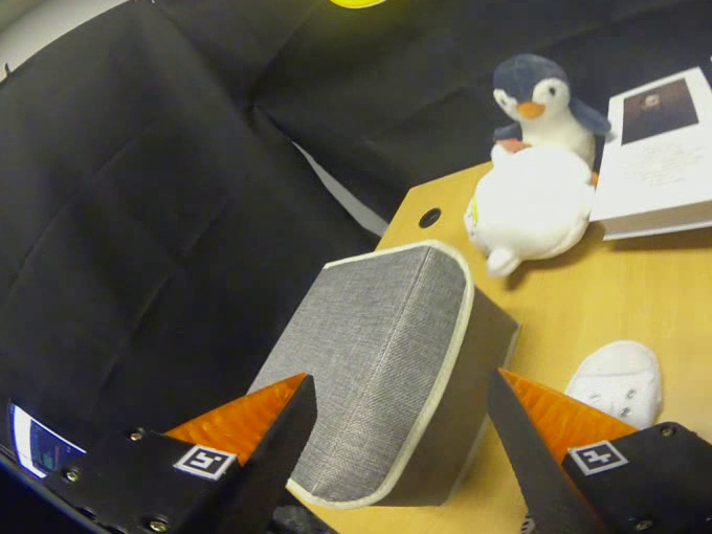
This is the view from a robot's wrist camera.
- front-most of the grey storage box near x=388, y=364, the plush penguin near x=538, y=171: The grey storage box.
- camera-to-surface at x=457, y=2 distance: 41cm.
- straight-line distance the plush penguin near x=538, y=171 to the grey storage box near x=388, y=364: 29cm.
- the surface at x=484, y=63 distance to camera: 50cm.
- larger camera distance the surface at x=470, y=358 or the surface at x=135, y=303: The surface at x=135, y=303.
